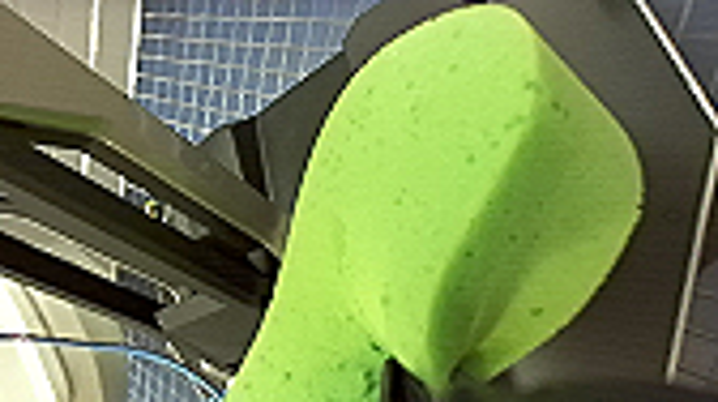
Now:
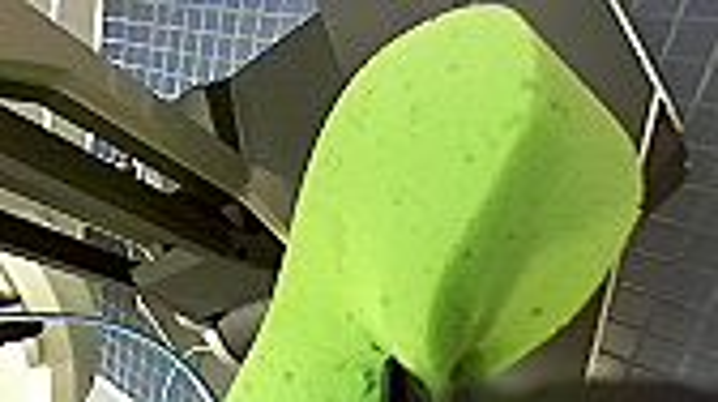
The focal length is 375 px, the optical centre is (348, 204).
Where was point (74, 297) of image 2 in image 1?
[106, 334]
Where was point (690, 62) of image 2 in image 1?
out of view
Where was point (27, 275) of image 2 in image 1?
[62, 314]
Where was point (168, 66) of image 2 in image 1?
[199, 101]
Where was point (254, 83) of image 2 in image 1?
[280, 121]
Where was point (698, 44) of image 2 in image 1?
out of view
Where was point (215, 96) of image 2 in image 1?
[241, 135]
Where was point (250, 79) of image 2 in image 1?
[275, 117]
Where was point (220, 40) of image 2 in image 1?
[247, 75]
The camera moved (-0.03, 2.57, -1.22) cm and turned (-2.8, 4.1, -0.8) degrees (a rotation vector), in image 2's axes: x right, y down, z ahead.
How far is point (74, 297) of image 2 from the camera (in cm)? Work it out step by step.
Match in image 1: (106, 334)
Lens distortion: small
Corrected for the turn = (106, 334) rotated by (2.8, -4.1, 0.8) degrees = (69, 316)
Shift in y = 316 − 297 = 19 px
Pixels from centre = 316 − 204 = 112 px
Depth = (focal length × move down − pixels from centre × move ahead) / shift = (375 × 2.57 − 112 × (-1.22)) / 19 = (963.75 − (-136.64)) / 19 = 1100.39 / 19 = 57.9 cm
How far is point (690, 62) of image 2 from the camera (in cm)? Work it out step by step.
Match in image 1: out of view, so can't triangulate
Estimated depth ≈ 47.7 cm
